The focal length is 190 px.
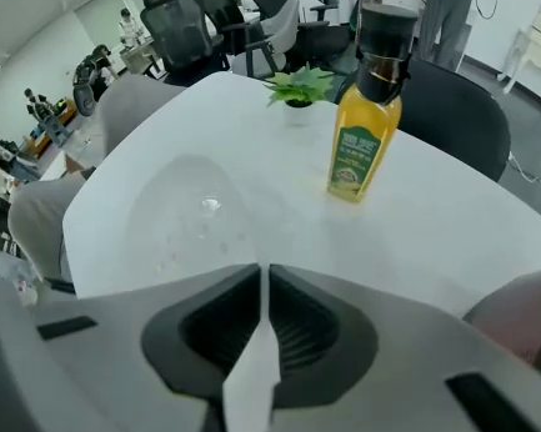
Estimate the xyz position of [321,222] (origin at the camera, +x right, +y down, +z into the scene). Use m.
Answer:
(0.068, 0.010, 0.249)

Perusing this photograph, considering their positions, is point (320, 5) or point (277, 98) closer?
point (277, 98)

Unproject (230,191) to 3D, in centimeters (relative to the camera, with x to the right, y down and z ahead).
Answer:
(-6.3, -3.7, 29.1)

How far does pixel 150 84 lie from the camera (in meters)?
0.619

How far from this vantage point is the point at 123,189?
336 mm

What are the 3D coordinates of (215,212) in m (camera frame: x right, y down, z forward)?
(-0.084, -0.003, 0.284)

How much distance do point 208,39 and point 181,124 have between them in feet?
4.310

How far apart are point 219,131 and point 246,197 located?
0.165 m

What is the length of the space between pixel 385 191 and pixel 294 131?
182 millimetres

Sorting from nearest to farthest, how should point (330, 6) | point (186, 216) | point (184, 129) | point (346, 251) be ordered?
1. point (346, 251)
2. point (186, 216)
3. point (184, 129)
4. point (330, 6)

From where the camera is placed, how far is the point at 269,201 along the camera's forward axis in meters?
0.273

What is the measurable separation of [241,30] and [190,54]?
0.454 metres

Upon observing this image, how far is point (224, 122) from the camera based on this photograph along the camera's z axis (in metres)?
0.348

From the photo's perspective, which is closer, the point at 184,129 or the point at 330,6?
the point at 184,129

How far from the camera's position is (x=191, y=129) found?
14.11 inches

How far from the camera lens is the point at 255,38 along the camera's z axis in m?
1.005

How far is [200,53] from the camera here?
108.8cm

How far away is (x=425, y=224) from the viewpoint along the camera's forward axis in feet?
0.717

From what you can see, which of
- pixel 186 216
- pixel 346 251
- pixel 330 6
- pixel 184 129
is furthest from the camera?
pixel 330 6

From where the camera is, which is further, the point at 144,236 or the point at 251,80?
the point at 251,80

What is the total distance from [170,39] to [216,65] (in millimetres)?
456

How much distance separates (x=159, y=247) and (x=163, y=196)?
0.302ft

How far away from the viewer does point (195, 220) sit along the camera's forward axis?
0.286 m
